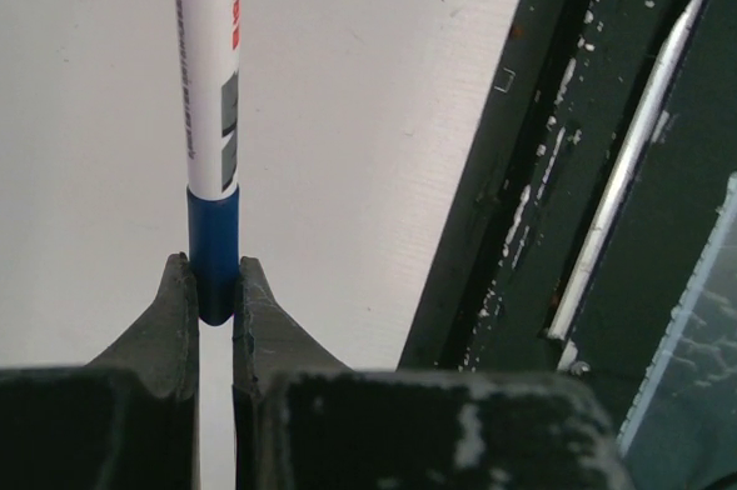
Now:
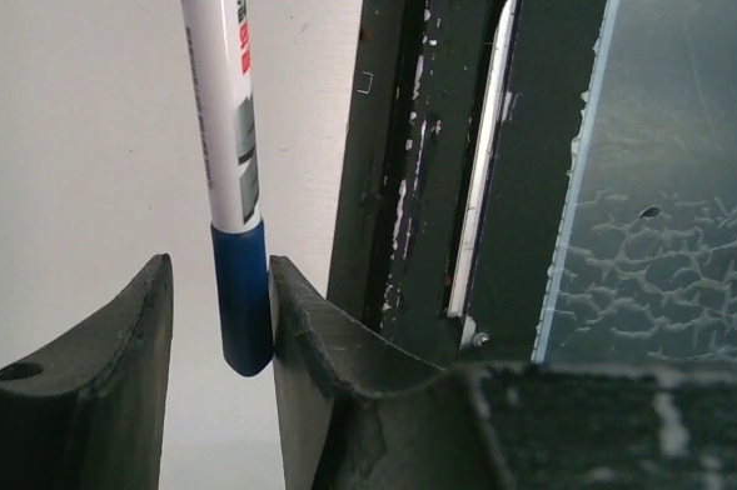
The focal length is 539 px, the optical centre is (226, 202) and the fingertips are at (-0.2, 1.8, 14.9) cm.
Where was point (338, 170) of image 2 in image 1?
[460, 165]
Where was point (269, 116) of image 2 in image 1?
[401, 98]
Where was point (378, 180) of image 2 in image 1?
[498, 183]
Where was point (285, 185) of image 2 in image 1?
[403, 170]
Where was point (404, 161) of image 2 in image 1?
[532, 167]
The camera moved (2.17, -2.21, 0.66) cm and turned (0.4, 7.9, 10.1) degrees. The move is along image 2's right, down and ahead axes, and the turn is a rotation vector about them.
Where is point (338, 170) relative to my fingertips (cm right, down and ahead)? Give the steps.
Match in image 1: (460, 165)
Lens distortion: small
Without the rotation = (460, 165) rotated by (-0.4, -7.9, -10.1) degrees = (367, 138)
Disparity in y = 138 - 170 = -32 px
Pixels from centre = 138 - 202 = -64 px
Depth = (focal length * move down - pixels from centre * move ahead) / disparity = (539 * (-2.21) - (-64) * 0.66) / (-32) = (-1191.19 - (-42.24)) / (-32) = -1148.95 / (-32) = 35.9 cm
Right of the camera = (x - centre x) * depth / focal length = (338 - 226) * 35.9 / 539 = 7.5 cm
Down from the camera = (y - centre y) * depth / focal length = (170 - 202) * 35.9 / 539 = -2.1 cm
Offset = (right, down, depth) - fingertips = (7.5, -2.1, 35.9) - (-0.2, 1.8, 14.9) = (7.7, -3.9, 21.0) cm
If I closed now, would that point be between the fingertips? no
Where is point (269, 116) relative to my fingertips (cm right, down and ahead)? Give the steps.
Match in image 1: (401, 98)
Lens distortion: small
Without the rotation = (401, 98) rotated by (-0.4, -7.9, -10.1) degrees = (302, 83)
Disparity in x = 302 - 269 = 33 px
Pixels from centre = 302 - 226 = 76 px
Depth = (focal length * move right - pixels from centre * move ahead) / disparity = (539 * 2.17 - 76 * 0.66) / 33 = (1169.63 - 50.16) / 33 = 1119.47 / 33 = 33.9 cm
Right of the camera = (x - centre x) * depth / focal length = (269 - 226) * 33.9 / 539 = 2.7 cm
Down from the camera = (y - centre y) * depth / focal length = (116 - 202) * 33.9 / 539 = -5.4 cm
Offset = (right, down, depth) - fingertips = (2.7, -5.4, 33.9) - (-0.2, 1.8, 14.9) = (2.9, -7.2, 19.0) cm
If I closed now, would that point be between the fingertips? no
